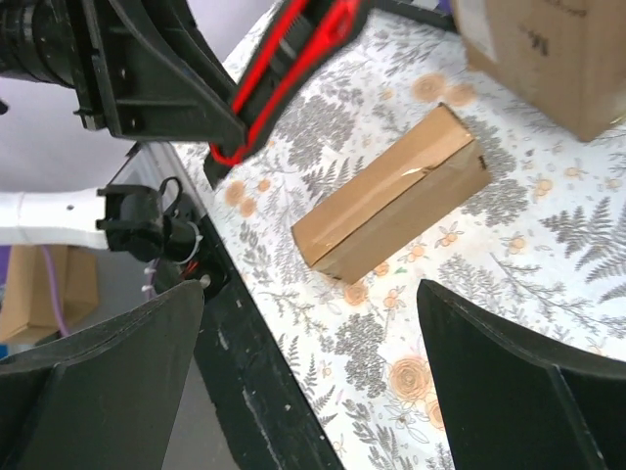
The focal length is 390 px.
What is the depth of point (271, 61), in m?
0.207
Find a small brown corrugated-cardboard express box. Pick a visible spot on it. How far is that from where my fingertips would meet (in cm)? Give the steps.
Where the fingertips would meet: pixel (309, 288), depth ~ 14.9 cm
Small brown corrugated-cardboard express box: pixel (433, 168), depth ~ 31.5 cm
Ahead = object depth - fingertip depth = 31.5 - 14.9 = 16.6 cm
Right of the fingertips ~ 10.0 cm
Down from the fingertips ~ -7.7 cm
Total distance = sqrt(ahead**2 + right**2 + down**2) = sqrt(16.6**2 + 10.0**2 + (-7.7)**2) = 20.9 cm
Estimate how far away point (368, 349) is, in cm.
40.1
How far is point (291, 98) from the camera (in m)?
0.219
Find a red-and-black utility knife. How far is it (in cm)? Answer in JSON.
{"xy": [307, 31], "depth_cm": 19.2}
